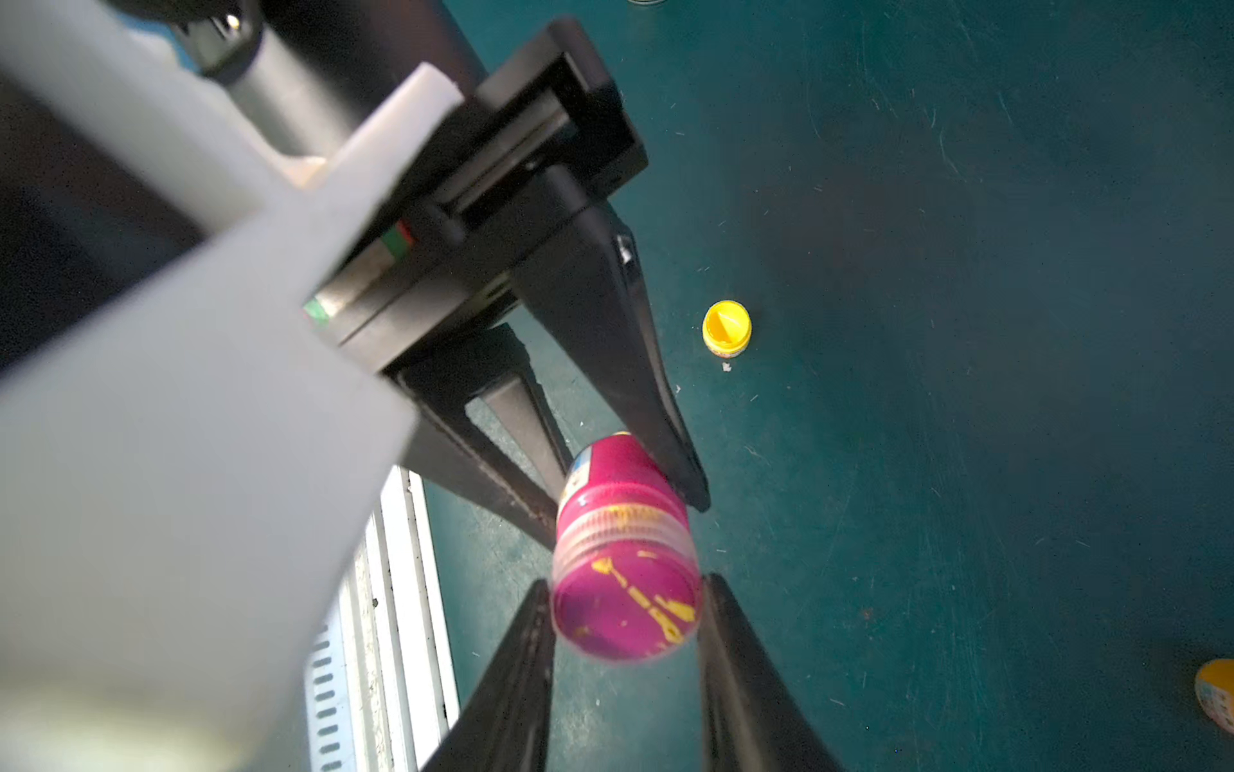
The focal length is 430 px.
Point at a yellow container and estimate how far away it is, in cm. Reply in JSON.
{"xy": [726, 323], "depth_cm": 30.2}
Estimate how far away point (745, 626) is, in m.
0.08
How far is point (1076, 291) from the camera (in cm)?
27.9
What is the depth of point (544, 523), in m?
0.12
